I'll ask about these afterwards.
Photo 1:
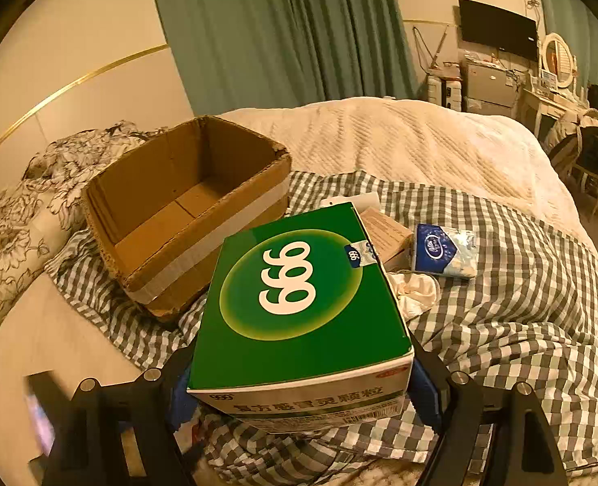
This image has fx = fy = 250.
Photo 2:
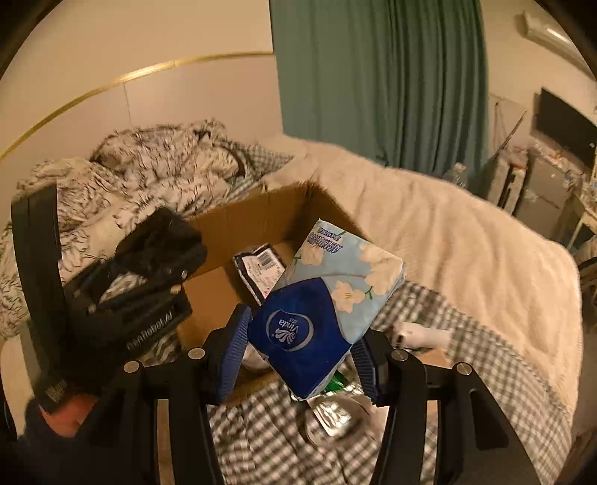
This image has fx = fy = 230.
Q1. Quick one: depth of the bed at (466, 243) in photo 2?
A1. The depth is 42.9 cm.

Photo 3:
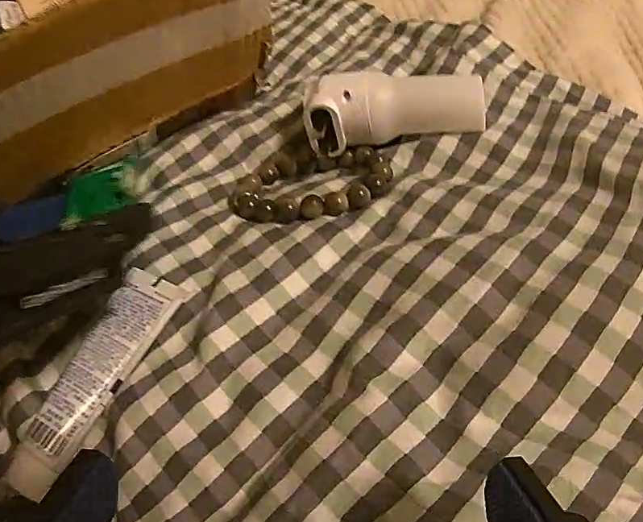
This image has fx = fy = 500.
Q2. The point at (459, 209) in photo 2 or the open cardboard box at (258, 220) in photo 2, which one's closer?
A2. It looks like the open cardboard box at (258, 220) in photo 2 is nearer.

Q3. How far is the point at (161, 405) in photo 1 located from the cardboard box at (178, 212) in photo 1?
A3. Estimated: 43.7 cm.

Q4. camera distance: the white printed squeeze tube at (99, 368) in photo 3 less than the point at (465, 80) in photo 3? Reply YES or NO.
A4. YES

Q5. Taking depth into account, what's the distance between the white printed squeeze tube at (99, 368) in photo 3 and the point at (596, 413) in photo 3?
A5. 19.7 cm

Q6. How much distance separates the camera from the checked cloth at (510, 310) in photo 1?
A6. The checked cloth at (510, 310) in photo 1 sits about 16.6 cm away.

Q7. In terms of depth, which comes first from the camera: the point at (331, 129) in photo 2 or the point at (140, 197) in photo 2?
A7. That's the point at (140, 197) in photo 2.

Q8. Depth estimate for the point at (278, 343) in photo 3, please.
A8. That's 20.1 cm.

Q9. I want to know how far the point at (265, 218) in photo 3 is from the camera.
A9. The camera is 24.4 cm from the point at (265, 218) in photo 3.

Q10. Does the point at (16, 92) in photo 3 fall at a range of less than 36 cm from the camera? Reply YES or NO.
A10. YES

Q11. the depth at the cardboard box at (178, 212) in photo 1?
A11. I'd estimate 44.0 cm.

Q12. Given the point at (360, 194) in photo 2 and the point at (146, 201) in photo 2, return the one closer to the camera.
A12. The point at (146, 201) in photo 2, I think.

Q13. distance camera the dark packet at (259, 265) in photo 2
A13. 39.8 cm or so.

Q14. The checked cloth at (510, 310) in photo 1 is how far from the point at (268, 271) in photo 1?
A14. I get 22.5 cm.

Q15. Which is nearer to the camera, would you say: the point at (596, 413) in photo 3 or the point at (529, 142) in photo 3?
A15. That's the point at (596, 413) in photo 3.

